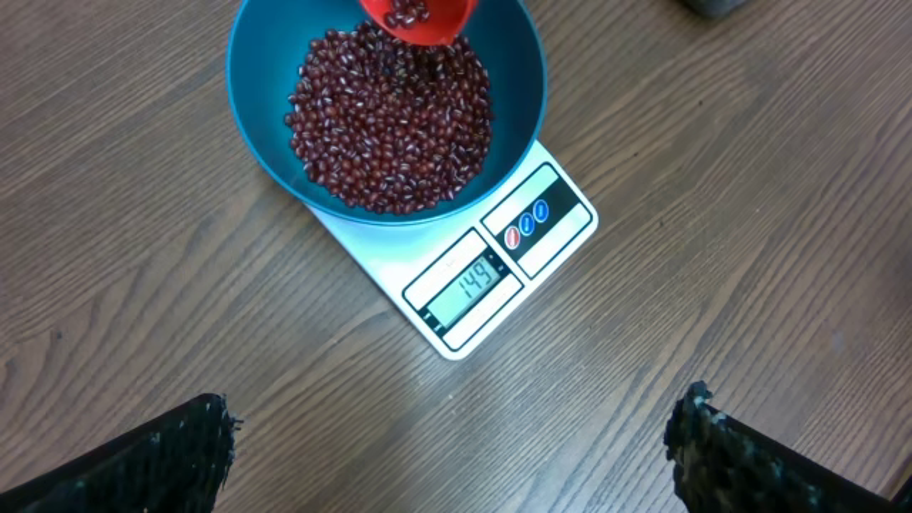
Determine if the end effector, advanced 47cm along its pointing direction, would still be short of the blue bowl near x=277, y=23. (Y/N) N
Where is the orange-red scoop left-right relative to the gripper fingers, and how far? left by 1.3cm
Measure the sideways offset of the blue bowl from the jaws. left by 10.3cm
